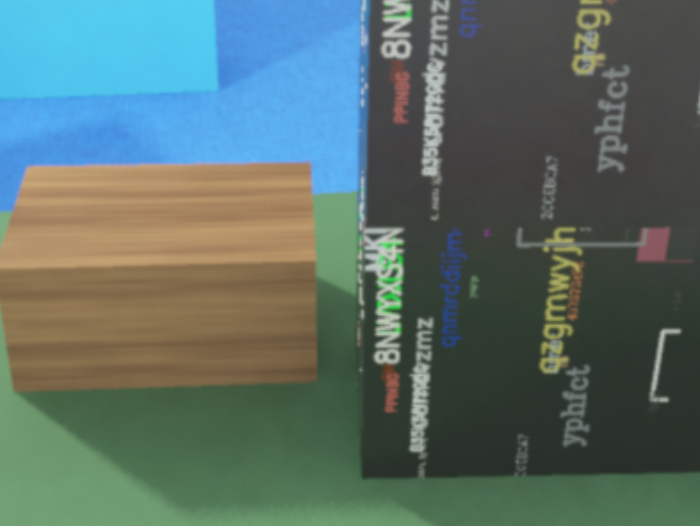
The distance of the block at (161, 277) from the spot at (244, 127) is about 259.6 centimetres.
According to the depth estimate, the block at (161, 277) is 31.9 centimetres from the camera.
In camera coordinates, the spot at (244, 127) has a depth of 289.0 centimetres.
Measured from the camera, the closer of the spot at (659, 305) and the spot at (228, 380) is the spot at (659, 305).
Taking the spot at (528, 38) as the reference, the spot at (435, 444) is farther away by 5.7 centimetres.
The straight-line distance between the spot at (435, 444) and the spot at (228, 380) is 6.3 centimetres.
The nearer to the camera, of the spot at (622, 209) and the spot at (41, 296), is the spot at (622, 209).
